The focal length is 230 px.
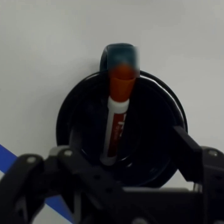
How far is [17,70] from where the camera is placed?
25.6 centimetres

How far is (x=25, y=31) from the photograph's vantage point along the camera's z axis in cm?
26.0

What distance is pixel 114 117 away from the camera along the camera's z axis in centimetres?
17.9

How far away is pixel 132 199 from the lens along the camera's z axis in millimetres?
83

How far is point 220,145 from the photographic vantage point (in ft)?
0.962

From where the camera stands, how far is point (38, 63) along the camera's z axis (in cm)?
26.1

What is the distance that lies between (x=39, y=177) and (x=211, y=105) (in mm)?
246

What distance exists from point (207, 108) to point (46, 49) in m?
0.206

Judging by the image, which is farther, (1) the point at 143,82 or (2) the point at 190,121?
(2) the point at 190,121

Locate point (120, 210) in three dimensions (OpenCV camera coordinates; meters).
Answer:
(0.002, 0.032, 0.075)

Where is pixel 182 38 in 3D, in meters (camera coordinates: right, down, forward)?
(0.084, -0.089, 0.291)

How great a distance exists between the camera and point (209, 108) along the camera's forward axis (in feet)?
0.961

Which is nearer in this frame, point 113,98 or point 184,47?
point 113,98

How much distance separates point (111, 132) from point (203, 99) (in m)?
0.154

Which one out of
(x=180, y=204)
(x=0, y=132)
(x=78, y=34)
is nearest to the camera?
(x=180, y=204)

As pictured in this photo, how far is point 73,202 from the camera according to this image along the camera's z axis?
0.355 ft

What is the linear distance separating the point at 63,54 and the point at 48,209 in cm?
18.2
